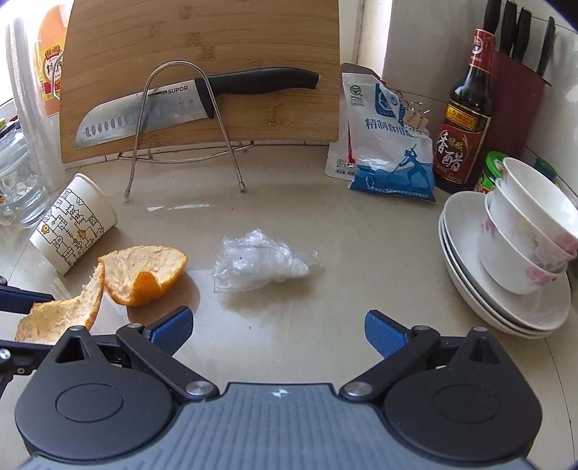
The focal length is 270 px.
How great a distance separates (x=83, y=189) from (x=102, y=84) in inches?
5.68

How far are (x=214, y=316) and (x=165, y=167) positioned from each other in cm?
24.5

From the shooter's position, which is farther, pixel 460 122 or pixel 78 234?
pixel 460 122

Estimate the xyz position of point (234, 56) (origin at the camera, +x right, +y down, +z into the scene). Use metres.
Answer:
(-0.049, -0.208, 0.237)

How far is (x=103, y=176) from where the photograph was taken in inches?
12.91

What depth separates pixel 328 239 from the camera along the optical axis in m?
0.253

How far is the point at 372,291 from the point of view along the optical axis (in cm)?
21.3

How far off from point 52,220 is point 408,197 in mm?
388

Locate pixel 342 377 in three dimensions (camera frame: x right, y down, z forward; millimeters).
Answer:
(42, 87, 164)

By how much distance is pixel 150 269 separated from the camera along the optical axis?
18.7 centimetres

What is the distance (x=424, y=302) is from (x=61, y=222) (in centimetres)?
32.9

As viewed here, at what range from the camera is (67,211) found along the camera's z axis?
0.187 meters

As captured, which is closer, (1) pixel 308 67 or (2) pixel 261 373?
(2) pixel 261 373

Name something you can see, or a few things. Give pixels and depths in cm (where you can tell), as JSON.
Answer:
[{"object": "salt bag", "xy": [390, 144], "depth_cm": 28.3}, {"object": "vinegar bottle", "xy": [466, 116], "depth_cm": 25.1}, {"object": "upside-down printed paper cup", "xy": [72, 223], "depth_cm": 19.0}, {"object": "bamboo cutting board", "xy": [241, 42], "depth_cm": 23.1}, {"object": "knife", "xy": [172, 105], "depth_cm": 24.5}, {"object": "crumpled clear plastic wrapper", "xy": [257, 260]}]

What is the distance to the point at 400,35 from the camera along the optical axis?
266 millimetres

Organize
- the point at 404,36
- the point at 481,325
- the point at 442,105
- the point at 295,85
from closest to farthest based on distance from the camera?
the point at 481,325 → the point at 295,85 → the point at 404,36 → the point at 442,105

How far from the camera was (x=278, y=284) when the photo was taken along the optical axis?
0.706ft

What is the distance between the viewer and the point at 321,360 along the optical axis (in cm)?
17.2
